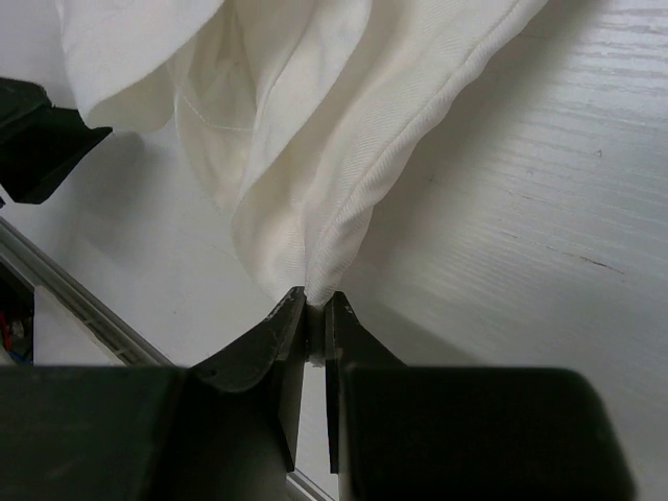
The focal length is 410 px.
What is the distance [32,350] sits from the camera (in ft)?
1.367

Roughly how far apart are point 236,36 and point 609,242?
17.2 cm

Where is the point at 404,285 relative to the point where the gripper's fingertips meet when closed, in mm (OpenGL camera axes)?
(35, 5, -20)

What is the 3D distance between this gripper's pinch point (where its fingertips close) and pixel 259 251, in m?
0.044

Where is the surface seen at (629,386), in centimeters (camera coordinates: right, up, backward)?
(9.4, -4.1, -12.8)

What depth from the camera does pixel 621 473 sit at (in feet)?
0.107

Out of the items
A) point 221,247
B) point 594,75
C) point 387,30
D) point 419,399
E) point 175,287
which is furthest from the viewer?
point 175,287

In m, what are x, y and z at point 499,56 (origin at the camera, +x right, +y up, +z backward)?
(0.056, 0.068, -0.137)

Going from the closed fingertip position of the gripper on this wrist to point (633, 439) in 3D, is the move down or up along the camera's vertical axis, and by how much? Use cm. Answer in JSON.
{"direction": "down", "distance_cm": 4.2}

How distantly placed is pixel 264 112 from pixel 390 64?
61 mm

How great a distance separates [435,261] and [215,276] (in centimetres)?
13.6

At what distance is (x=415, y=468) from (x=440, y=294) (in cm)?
13.5

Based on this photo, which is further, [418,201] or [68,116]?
[68,116]

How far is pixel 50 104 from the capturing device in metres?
0.242

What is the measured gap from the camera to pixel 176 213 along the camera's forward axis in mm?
255

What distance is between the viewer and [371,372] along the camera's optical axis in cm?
3.5

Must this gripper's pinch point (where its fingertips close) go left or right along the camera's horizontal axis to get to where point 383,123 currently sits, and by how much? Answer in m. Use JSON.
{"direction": "right", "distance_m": 0.023}

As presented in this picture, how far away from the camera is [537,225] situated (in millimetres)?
138

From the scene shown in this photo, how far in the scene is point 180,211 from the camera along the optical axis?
0.831 feet

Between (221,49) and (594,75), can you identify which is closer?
(594,75)

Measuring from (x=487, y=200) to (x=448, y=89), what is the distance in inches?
1.64

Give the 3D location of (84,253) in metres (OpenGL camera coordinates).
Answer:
(-0.208, 0.003, -0.337)

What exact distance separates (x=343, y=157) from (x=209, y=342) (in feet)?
0.513

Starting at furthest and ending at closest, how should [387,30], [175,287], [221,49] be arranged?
[175,287]
[221,49]
[387,30]

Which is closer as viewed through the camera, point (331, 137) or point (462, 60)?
point (462, 60)

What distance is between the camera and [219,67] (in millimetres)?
189

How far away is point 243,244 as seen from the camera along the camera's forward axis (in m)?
0.181
